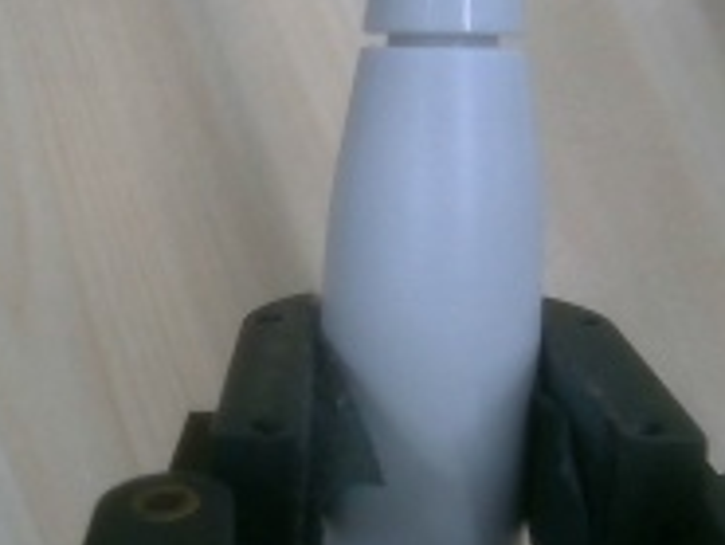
Q: I'm trying to tell which is farther from the camera, point (x=209, y=64) or point (x=472, y=182).
A: Point (x=209, y=64).
Q: From this vantage point, how far off is the toothbrush handle at pixel (x=433, y=323), in millimeters? No need to be exact.
A: Depth: 85 millimetres.
Q: How much distance separates the camera from point (x=397, y=88), in millimeters? No need to be exact.
A: 84 millimetres or so.
Q: Determine whether point (x=280, y=52) or point (x=409, y=264) is closer to the camera.
A: Going with point (x=409, y=264).
Q: How far away does point (x=378, y=441) sit from the point where this was shot, in millimeters? No need to be exact.
A: 88 millimetres.
Q: How far off is point (x=280, y=52) from point (x=472, y=182), in millimeters? No need to be exact.
A: 92 millimetres or so.
Q: From the camera, how far is point (x=613, y=397), in millimeters? No need to be exact.
A: It's 80 millimetres away.
